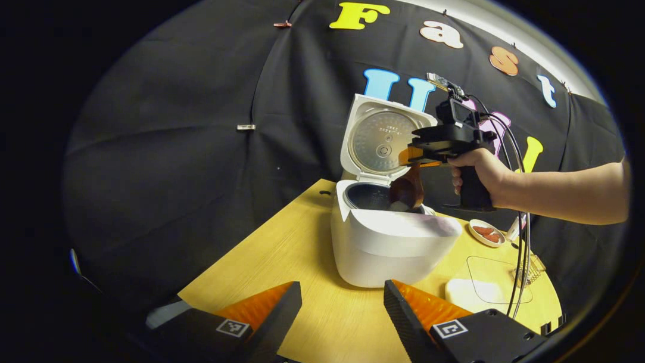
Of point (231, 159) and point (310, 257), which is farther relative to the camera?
point (231, 159)

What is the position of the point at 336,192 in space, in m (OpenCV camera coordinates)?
(0.032, 0.029, 0.452)

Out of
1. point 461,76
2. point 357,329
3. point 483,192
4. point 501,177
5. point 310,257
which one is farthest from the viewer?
point 461,76

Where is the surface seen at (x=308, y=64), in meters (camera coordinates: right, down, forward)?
(-0.085, -0.649, 0.758)

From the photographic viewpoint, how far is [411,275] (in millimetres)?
294

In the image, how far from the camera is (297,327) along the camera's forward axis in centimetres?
22.5

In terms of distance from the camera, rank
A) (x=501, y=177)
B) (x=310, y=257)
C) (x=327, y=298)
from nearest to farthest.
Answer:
(x=501, y=177) < (x=327, y=298) < (x=310, y=257)

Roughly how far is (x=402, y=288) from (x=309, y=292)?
0.862ft

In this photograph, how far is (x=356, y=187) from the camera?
0.479m

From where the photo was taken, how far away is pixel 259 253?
0.391m

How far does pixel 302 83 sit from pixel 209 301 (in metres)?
0.970

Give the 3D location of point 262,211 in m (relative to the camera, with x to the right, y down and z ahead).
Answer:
(-0.329, 0.179, 0.997)

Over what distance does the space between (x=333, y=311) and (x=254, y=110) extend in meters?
0.935

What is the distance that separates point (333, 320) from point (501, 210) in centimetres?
105.1

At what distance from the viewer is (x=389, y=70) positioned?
2.259 feet

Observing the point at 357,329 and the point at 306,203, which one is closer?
the point at 357,329

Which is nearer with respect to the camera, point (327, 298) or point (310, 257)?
point (327, 298)

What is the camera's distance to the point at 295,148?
36.12 inches

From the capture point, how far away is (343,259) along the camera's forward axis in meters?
0.311

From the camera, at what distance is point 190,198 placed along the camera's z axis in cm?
66.1

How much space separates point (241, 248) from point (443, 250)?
0.432 meters

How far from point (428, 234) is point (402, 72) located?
0.808 meters

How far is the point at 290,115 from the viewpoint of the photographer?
86.9cm
